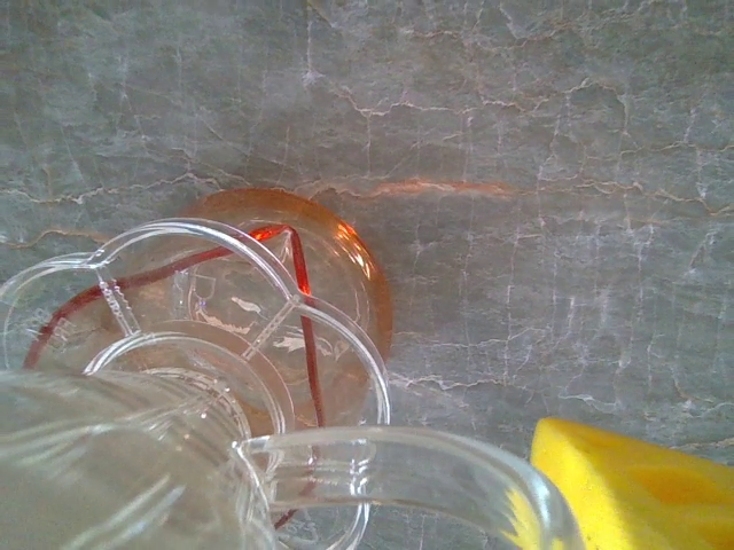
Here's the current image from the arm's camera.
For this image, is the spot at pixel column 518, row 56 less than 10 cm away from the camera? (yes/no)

No.

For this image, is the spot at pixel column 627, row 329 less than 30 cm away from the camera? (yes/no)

Yes.

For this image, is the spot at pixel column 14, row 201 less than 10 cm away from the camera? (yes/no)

No.

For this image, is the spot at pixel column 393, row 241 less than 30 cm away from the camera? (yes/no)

Yes.

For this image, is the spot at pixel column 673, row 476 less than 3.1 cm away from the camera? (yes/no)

No.

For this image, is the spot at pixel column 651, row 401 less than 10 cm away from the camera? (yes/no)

No.

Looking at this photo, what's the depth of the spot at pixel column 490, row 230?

About 18.1 cm.

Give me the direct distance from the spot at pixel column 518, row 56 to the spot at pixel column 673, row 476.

About 14.8 cm.

